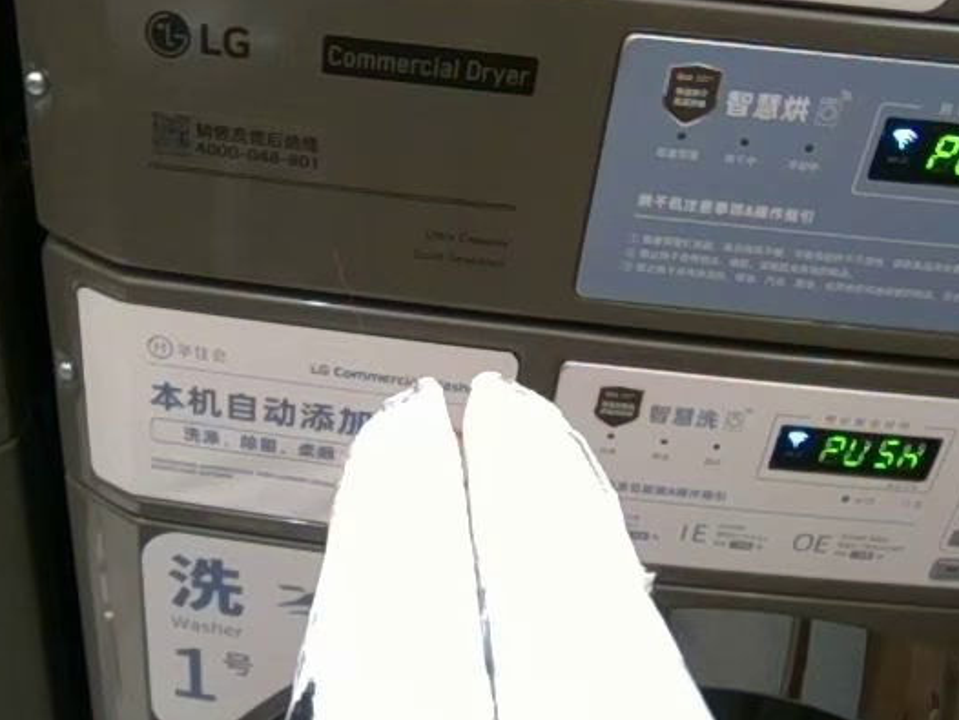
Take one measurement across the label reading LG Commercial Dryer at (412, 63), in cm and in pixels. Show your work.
Real size ≈ 7.7 cm
Opposite edges: (322, 54), (536, 77)
Size in pixels = √((536 − 322)² + (77 − 54)²) = 215 px
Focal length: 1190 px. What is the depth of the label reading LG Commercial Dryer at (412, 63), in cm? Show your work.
Distance = focal length × real size ÷ size in pixels = 1190 × 7.7 ÷ 215 = 42.6 cm
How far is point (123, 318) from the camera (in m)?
0.507
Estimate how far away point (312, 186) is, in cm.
45.6
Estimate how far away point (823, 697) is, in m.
0.610
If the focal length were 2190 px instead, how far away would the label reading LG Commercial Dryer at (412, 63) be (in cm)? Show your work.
Distance = focal length × real size ÷ size in pixels = 2190 × 7.7 ÷ 215 = 78.4 cm
